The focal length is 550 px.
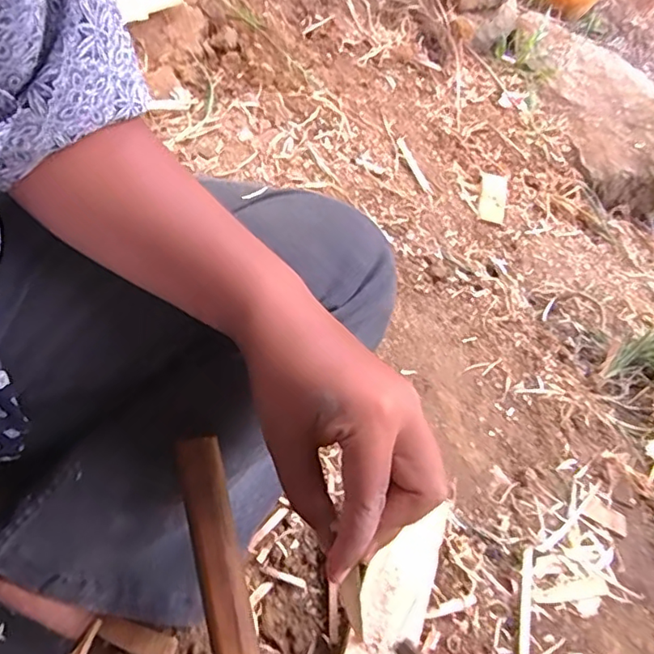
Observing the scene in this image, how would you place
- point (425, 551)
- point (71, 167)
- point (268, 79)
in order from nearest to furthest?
point (71, 167)
point (425, 551)
point (268, 79)

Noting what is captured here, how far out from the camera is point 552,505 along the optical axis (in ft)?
1.790

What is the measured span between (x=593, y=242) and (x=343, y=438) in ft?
2.284

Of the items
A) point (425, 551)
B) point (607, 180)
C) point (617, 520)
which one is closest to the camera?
point (425, 551)

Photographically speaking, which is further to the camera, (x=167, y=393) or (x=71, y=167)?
(x=167, y=393)

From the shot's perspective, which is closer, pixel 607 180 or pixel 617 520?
pixel 617 520

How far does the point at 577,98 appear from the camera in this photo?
2.988ft

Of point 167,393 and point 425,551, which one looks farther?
point 425,551

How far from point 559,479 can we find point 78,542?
44.4cm

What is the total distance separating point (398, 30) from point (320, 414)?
82.6 centimetres

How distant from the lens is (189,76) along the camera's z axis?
681 mm

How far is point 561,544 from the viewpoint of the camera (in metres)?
0.524

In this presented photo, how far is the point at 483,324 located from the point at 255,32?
0.515m

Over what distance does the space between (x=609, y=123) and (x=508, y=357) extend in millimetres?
522

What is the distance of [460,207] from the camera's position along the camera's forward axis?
76.4 cm

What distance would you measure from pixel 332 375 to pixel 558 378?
1.421ft

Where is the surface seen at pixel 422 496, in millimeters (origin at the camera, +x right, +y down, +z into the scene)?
(48, 83, 280)

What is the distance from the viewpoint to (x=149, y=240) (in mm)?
325

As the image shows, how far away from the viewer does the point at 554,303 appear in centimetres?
70.4

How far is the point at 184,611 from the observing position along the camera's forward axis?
0.388 meters

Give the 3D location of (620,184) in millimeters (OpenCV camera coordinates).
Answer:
(455, -221, 841)

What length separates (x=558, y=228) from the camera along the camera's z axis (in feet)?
2.635

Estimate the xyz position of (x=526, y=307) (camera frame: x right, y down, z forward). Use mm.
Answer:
(248, -26, 686)
